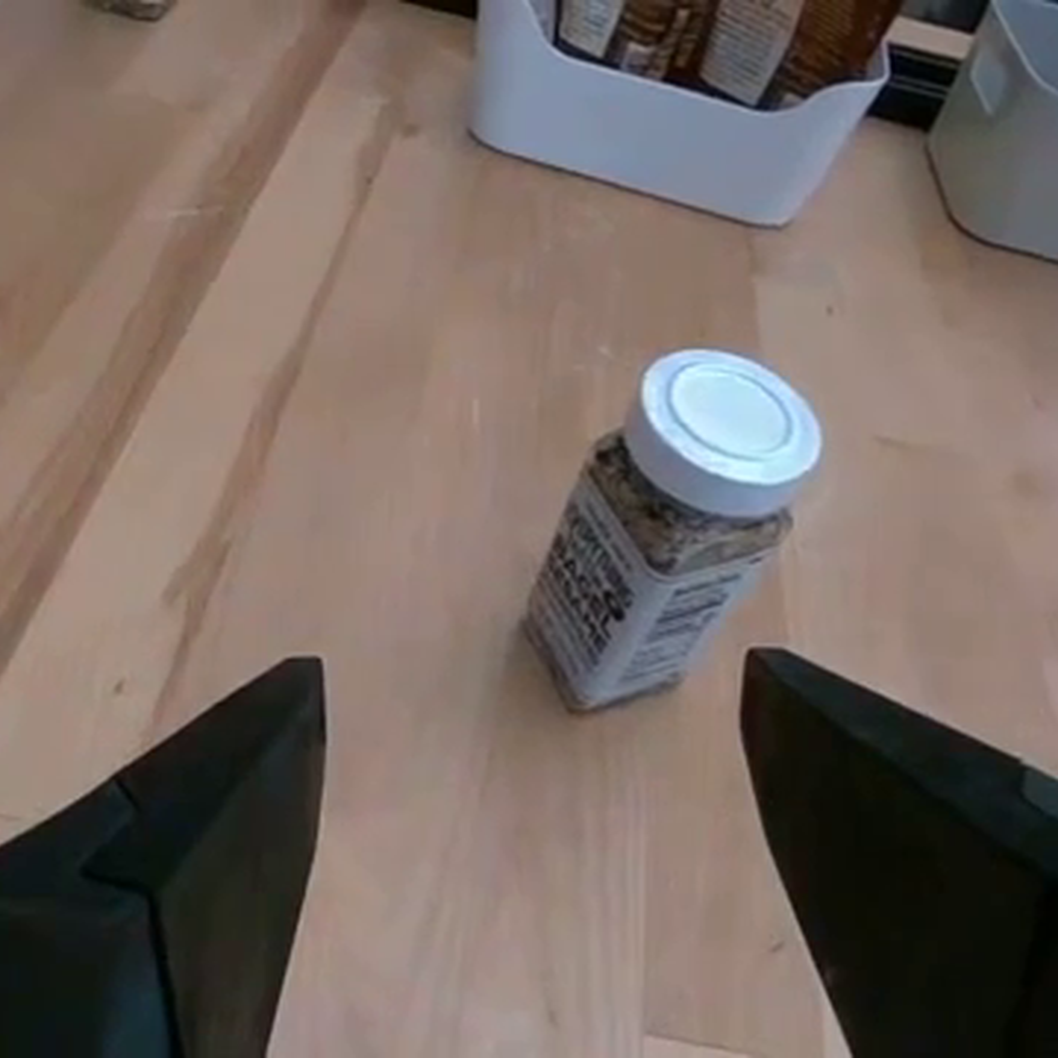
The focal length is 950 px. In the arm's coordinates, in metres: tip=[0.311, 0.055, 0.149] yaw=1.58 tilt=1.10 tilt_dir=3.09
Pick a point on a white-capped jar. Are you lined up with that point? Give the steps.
White-capped jar: at (677, 515)
Where the gripper would land if lowered straight down: (390, 1050)
Error right in the picture ≈ 0.056 m
Error up in the picture ≈ 0.096 m
Picture right, in the arm's axes = (cos(yaw), sin(yaw)) = (cos(1.58), sin(1.58)) = (-0.009, 1.000)
Picture up, in the arm's axes = (-sin(yaw), cos(yaw)) = (-1.000, -0.009)
Move = error right × picture right + error up × picture up = 0.056 × (-0.009, 1.000) + 0.096 × (-1.000, -0.009) = (-0.097, 0.055) m
New position = tip + move = (0.311, 0.055) + (-0.097, 0.055) = (0.214, 0.110) m
Length of the move = √((-0.097)² + 0.055²) = 0.112 m
Lined up (within 0.02 m)? 0.112 ≥ 0.02, so no
